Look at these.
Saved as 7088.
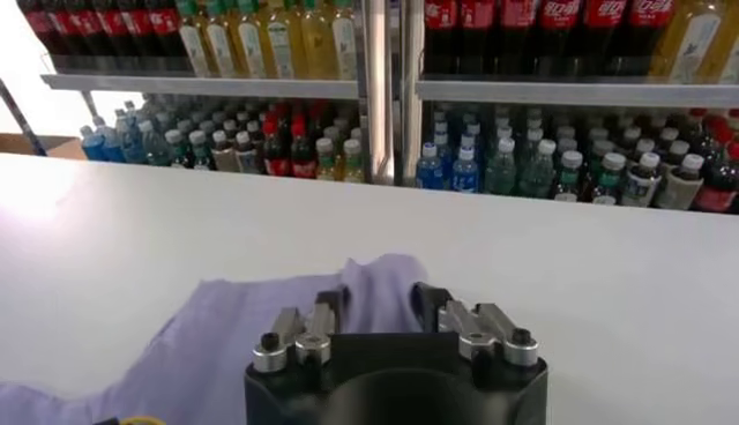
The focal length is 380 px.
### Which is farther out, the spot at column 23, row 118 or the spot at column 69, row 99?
the spot at column 69, row 99

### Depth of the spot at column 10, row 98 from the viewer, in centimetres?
approximately 97cm

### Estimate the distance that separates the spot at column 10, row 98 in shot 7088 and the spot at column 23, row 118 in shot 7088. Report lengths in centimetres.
approximately 5cm

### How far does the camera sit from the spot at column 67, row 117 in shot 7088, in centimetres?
approximately 192cm

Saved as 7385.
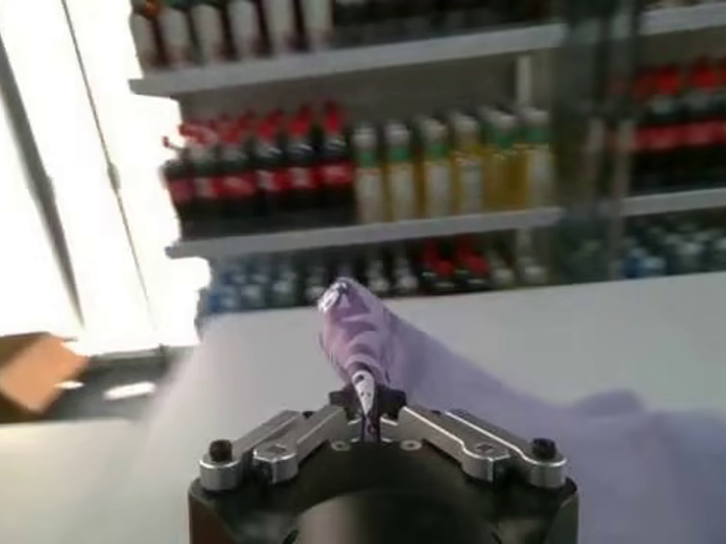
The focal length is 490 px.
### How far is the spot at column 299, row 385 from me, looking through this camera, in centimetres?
approximately 44cm

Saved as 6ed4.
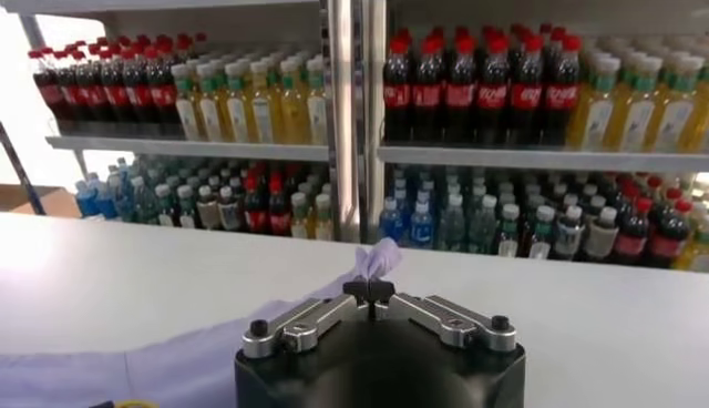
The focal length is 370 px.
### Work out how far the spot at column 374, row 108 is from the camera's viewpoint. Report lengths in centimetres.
approximately 87cm

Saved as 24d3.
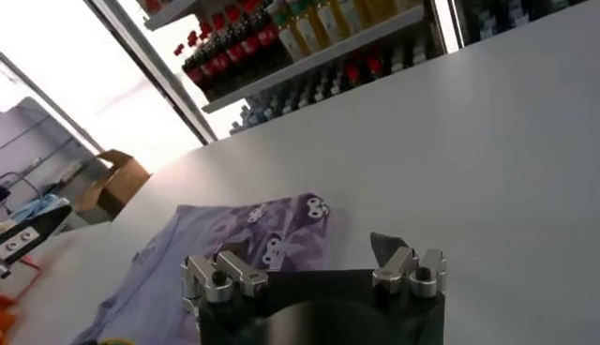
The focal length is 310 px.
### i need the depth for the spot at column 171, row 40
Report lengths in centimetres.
approximately 183cm

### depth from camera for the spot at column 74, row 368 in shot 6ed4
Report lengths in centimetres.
approximately 26cm

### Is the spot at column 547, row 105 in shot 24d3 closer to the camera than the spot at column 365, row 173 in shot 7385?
yes

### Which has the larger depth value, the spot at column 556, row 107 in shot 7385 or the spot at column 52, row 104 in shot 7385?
the spot at column 52, row 104 in shot 7385

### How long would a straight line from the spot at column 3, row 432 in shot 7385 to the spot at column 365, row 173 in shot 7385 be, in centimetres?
approximately 79cm

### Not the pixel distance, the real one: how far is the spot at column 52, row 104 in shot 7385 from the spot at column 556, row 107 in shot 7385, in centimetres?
approximately 154cm

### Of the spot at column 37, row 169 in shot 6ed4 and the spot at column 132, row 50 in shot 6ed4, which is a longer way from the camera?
the spot at column 37, row 169 in shot 6ed4

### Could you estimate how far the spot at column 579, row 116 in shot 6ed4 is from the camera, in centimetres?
approximately 78cm

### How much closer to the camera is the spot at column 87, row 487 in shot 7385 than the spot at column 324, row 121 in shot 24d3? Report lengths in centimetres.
13cm

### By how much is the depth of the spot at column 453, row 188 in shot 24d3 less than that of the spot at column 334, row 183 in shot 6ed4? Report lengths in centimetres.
57cm

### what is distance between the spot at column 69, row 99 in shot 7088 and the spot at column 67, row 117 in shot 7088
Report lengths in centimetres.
approximately 9cm

